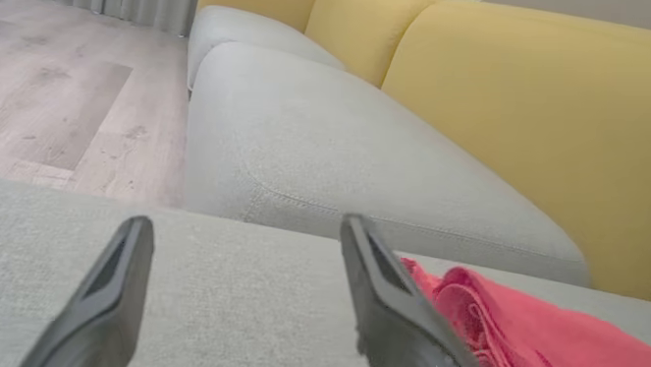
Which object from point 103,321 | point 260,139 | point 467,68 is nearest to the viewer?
point 103,321

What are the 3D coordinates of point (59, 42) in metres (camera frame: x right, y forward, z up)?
(-1.270, 2.127, 0.680)

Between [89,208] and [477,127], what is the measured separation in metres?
0.983

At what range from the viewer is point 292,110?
2.709 feet

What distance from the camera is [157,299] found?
0.254 m

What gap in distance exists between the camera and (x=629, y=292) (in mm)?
761

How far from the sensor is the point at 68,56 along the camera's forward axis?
6.450 feet

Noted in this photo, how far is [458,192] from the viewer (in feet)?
2.409

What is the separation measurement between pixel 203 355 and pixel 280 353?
0.042 m

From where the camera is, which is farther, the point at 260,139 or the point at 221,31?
the point at 221,31

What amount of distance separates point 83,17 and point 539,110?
283.2cm

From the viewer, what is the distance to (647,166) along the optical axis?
779mm

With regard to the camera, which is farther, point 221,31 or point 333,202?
point 221,31

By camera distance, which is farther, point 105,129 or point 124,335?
point 105,129

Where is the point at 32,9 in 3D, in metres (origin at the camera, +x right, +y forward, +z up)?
(-1.720, 2.590, 1.039)

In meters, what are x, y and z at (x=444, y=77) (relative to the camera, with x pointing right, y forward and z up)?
(0.308, 1.352, 0.283)

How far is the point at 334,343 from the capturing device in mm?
273

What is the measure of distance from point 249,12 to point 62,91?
4.085 ft

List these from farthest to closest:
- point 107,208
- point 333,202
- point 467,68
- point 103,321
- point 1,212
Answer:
point 467,68
point 333,202
point 107,208
point 1,212
point 103,321

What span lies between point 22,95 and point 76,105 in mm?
166

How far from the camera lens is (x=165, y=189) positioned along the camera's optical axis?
3.864 feet

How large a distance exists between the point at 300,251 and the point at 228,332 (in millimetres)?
136

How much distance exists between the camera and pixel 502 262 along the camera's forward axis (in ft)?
2.220
